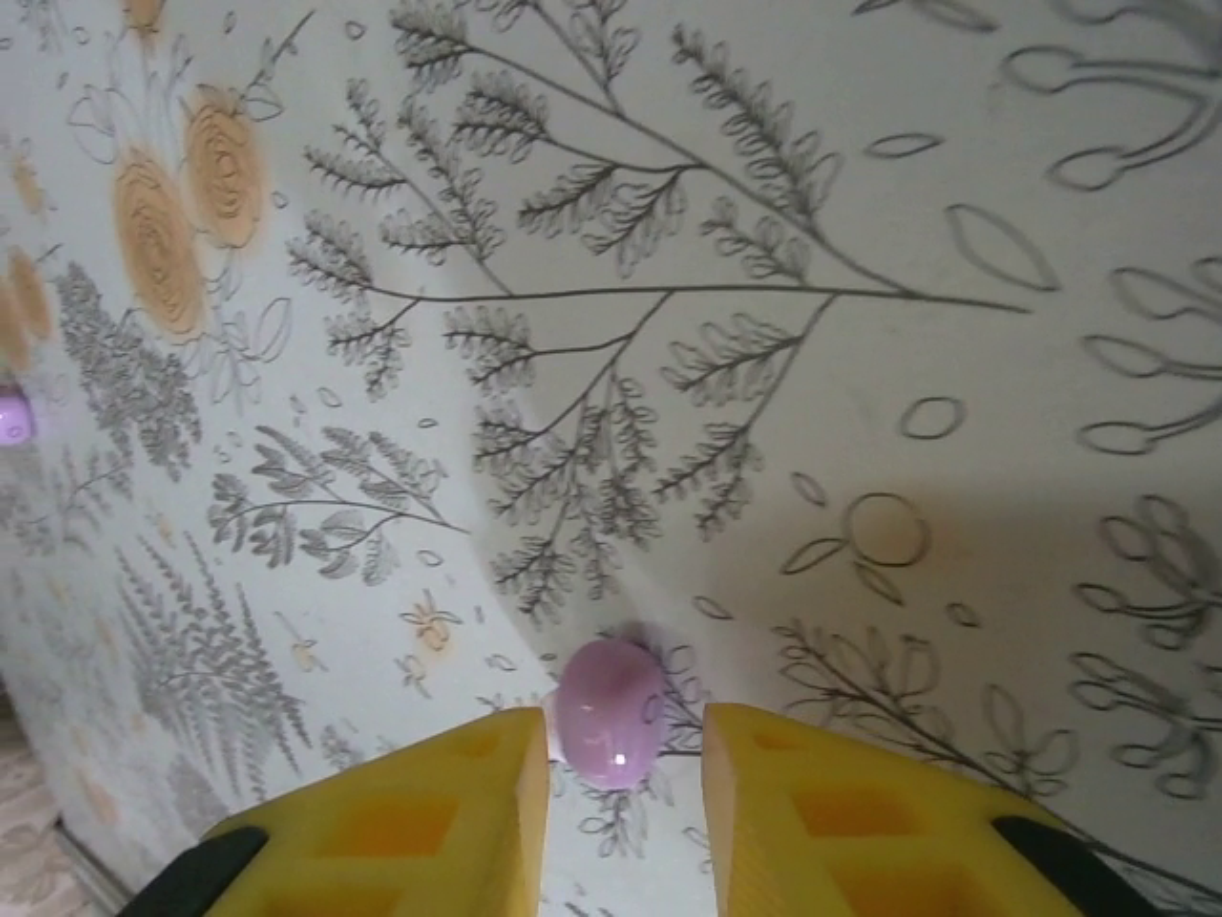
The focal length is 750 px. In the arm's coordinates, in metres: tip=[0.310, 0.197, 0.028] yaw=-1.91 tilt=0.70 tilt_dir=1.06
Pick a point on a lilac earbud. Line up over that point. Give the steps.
Lilac earbud: at (611, 711)
Spot straight below the gripper: (699, 679)
Gap right in the image ≈ -0.007 m
Gap up in the image ≈ -0.002 m
Image right, in the arm's axes = (cos(yaw), sin(yaw)) = (cos(-1.91), sin(-1.91)) = (-0.333, -0.943)
Image up, in the arm's axes = (-sin(yaw), cos(yaw)) = (0.943, -0.333)
Move = gap right · image right + gap up · image up = -0.007 · (-0.333, -0.943) + (-0.002) · (0.943, -0.333) = (0.000, 0.007) m
Target = tip + move = (0.310, 0.197) + (0.000, 0.007) = (0.310, 0.204) m
Distance to move = √(0.000² + 0.007²) = 0.007 m
Lined up already (within 0.02 m)? 0.007 < 0.02, so yes
